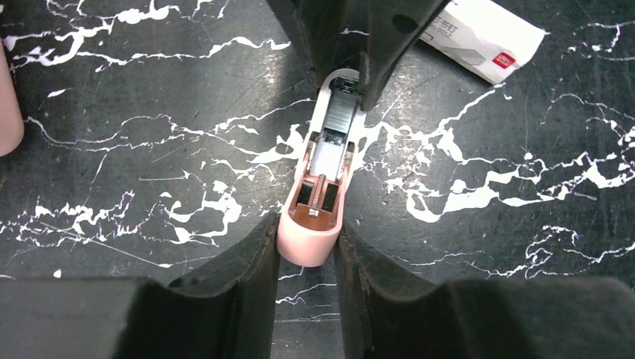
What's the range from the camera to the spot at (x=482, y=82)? 18.1 centimeters
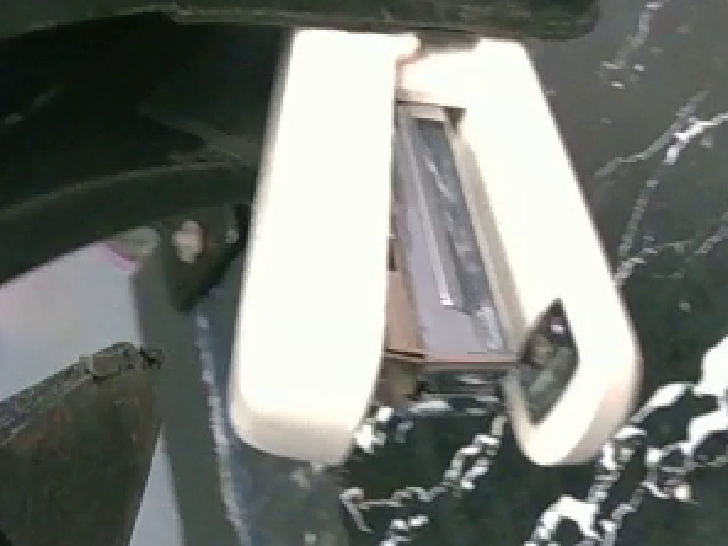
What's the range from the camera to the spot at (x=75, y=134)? 19.4 centimeters
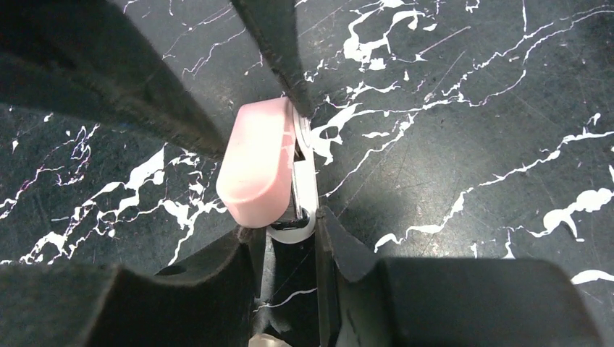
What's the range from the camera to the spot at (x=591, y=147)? 13.2 centimeters
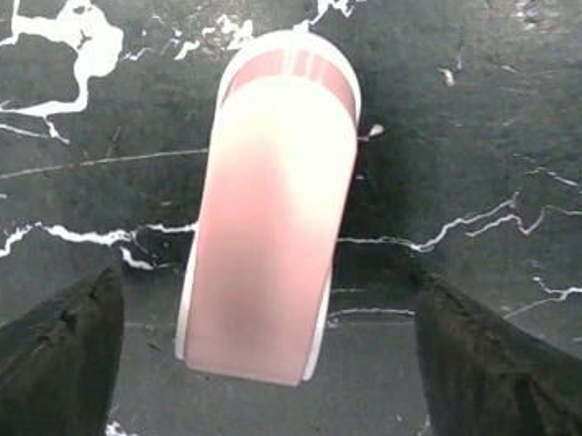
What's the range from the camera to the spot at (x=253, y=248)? 11.1 centimeters
